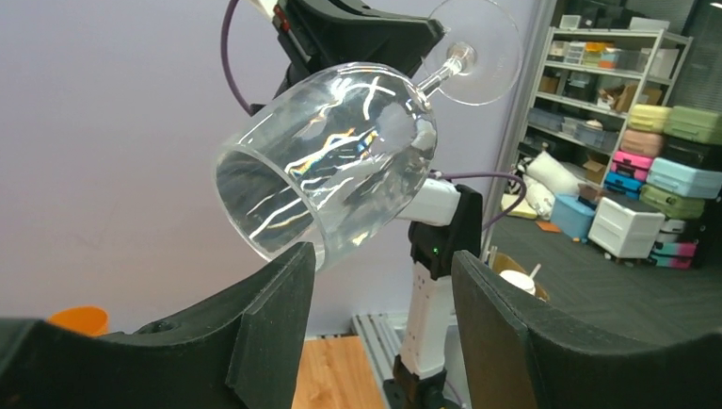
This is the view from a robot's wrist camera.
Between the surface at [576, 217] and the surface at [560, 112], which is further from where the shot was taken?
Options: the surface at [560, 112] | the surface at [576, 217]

the surface at [560, 112]

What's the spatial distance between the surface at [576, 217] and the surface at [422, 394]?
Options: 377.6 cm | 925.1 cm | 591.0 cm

377.6 cm

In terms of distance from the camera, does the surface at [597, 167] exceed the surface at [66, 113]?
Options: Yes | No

Yes

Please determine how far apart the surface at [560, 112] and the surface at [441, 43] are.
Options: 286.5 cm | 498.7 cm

498.7 cm

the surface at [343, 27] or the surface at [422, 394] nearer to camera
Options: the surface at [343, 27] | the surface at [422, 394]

the surface at [343, 27]

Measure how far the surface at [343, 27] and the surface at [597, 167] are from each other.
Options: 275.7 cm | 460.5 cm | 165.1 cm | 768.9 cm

460.5 cm

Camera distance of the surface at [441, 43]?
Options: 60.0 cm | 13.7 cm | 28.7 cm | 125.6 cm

28.7 cm

